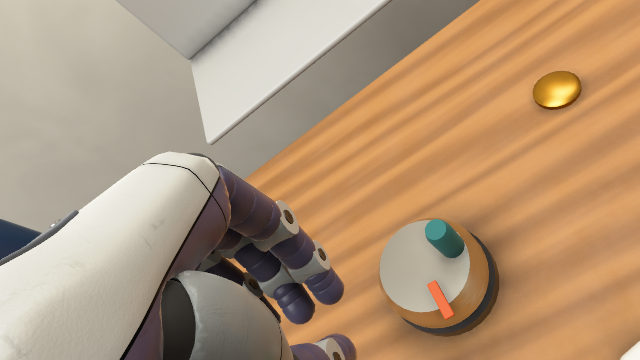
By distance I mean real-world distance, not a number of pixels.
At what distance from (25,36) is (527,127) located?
1.20 m

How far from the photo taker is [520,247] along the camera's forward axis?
1.196ft

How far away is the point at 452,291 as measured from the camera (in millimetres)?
329

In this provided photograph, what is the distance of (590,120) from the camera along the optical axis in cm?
37.8

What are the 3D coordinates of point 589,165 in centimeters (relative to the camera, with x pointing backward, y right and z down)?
(-36.3, 22.5, -1.2)

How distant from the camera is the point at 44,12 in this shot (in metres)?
1.06

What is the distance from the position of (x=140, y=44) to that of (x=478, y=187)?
1.08 m

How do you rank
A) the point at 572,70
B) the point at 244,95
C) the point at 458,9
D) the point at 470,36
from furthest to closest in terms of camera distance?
1. the point at 458,9
2. the point at 244,95
3. the point at 470,36
4. the point at 572,70

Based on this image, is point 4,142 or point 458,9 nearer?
point 4,142

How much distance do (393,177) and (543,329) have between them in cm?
20.0

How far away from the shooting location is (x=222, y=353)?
0.10 m

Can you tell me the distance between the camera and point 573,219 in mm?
352

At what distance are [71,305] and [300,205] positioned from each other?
450 mm

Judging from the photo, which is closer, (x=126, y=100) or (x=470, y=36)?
(x=470, y=36)

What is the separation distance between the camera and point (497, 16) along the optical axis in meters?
0.48

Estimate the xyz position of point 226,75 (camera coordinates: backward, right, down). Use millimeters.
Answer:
(-686, -147, -165)

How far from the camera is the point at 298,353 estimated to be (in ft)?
0.45

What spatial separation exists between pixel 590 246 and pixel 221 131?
473 millimetres

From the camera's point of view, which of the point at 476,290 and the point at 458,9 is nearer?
the point at 476,290

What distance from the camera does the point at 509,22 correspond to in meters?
0.47

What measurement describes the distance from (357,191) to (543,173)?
18.6 cm

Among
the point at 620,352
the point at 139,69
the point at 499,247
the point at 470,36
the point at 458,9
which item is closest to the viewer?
the point at 620,352

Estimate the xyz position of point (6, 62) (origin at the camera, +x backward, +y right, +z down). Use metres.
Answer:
(-1.120, -0.807, -0.302)
